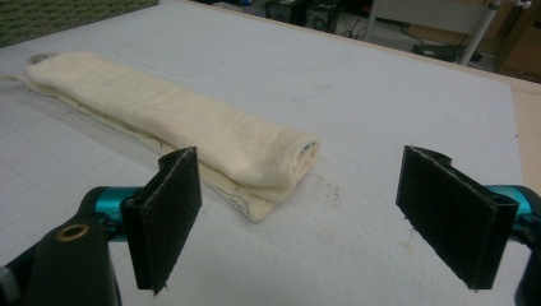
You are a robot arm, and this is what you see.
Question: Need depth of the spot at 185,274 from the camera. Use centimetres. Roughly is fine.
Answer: 16 cm

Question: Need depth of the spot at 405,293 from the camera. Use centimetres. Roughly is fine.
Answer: 16 cm

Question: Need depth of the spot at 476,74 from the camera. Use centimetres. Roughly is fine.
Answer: 38 cm

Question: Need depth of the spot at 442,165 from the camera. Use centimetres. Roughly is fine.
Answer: 8 cm

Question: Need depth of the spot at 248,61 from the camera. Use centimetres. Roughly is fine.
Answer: 36 cm

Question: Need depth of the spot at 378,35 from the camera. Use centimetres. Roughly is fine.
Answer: 233 cm

